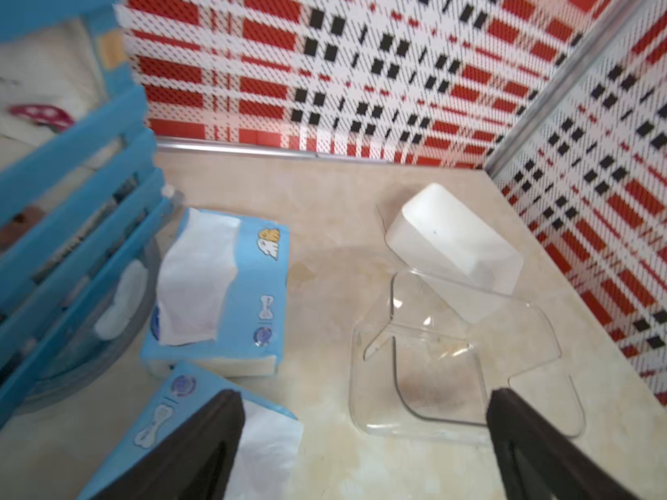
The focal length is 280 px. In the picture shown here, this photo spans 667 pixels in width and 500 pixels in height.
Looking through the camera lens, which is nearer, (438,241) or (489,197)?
(438,241)

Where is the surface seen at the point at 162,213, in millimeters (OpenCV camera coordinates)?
(-178, -37, 318)

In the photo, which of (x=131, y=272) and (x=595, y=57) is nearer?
(x=131, y=272)

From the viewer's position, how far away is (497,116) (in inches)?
22.76

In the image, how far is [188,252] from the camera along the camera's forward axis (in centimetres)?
26.0

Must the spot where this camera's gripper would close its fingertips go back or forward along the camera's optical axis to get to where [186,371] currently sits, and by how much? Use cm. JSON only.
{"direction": "forward", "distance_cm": 12.0}

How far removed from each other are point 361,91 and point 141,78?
30.9 centimetres

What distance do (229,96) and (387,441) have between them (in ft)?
1.534

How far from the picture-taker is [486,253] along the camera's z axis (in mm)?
443

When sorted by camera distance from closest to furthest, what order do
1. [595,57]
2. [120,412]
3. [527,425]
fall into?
[527,425], [120,412], [595,57]

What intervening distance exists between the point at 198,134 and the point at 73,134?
290 millimetres

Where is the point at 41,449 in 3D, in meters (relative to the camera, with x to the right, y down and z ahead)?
(-0.198, 0.129, 0.217)

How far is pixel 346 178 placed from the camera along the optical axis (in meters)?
0.482

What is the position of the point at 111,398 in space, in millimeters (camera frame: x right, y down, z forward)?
(-173, 109, 242)

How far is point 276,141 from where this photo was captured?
1.629 feet

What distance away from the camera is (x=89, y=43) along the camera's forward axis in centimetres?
18.7

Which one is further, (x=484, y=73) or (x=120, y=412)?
(x=484, y=73)

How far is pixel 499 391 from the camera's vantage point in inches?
3.44

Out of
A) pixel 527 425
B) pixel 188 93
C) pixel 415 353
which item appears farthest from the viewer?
pixel 188 93

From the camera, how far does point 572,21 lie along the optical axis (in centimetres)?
45.0

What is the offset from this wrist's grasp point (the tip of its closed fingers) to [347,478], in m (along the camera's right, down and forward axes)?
(0.003, 0.139, 0.153)

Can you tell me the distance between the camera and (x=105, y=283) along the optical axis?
0.269 metres

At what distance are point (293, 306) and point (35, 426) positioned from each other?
7.96 inches

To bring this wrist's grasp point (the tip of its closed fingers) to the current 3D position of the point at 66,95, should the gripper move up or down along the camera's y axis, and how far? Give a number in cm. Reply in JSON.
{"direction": "up", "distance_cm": 13.8}

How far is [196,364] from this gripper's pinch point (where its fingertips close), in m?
0.173

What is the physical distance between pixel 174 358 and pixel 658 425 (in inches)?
25.39

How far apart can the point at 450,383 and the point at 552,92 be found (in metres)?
0.607
